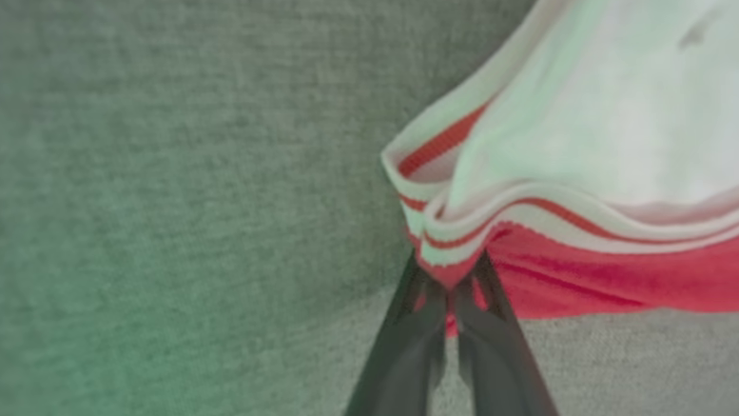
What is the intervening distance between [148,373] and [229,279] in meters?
0.02

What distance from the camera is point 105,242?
0.08m

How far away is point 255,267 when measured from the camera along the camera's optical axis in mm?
84

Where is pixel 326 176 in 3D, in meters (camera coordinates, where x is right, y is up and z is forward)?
(-0.007, 0.005, 0.078)

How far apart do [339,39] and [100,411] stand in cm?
7.8

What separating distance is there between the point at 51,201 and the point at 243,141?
0.088ft

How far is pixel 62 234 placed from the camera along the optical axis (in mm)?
75

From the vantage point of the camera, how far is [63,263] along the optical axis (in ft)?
0.25

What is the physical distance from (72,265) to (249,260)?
0.081 feet

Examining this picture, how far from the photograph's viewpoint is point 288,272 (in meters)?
0.09

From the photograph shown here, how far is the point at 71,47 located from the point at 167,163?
1.9 centimetres

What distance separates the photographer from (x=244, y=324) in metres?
0.09

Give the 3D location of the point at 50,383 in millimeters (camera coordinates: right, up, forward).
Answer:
(-52, -29, 88)

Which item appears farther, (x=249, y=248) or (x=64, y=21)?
(x=249, y=248)

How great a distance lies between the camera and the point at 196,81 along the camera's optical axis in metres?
0.07

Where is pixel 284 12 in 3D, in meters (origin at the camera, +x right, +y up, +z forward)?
(-0.011, 0.027, 0.064)

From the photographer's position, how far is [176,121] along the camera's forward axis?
70 millimetres

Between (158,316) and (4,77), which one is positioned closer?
(4,77)

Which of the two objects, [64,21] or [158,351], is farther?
[158,351]

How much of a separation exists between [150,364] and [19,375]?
0.063ft

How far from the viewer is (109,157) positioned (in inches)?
2.79
